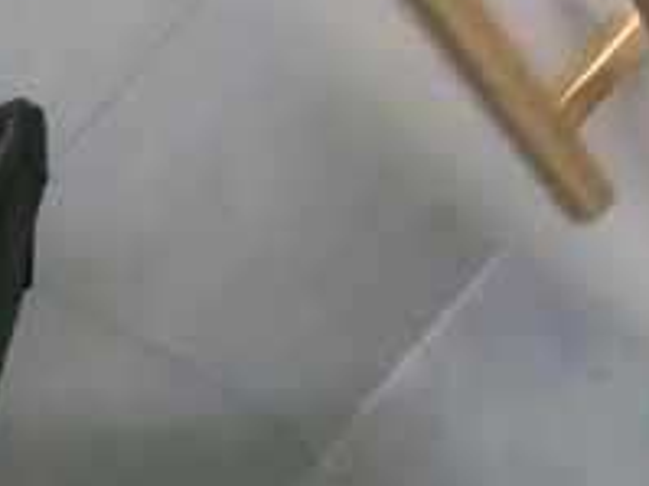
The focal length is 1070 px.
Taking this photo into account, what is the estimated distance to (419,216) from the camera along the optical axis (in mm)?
810

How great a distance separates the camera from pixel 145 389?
0.77 metres

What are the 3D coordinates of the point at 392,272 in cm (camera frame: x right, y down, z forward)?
(5.3, 2.1, 82.3)

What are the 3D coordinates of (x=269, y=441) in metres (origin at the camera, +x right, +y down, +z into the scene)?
(-0.043, 0.157, 0.871)

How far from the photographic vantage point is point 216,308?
2.496ft

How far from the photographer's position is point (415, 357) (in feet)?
2.94

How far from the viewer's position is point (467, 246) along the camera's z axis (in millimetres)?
873

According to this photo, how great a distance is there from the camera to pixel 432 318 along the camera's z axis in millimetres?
888

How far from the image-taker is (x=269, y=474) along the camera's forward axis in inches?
35.22

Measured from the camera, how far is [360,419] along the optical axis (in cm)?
91.0

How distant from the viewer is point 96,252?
67.7cm

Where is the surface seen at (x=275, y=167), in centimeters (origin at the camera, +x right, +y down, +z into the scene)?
(-3.2, -5.1, 70.9)
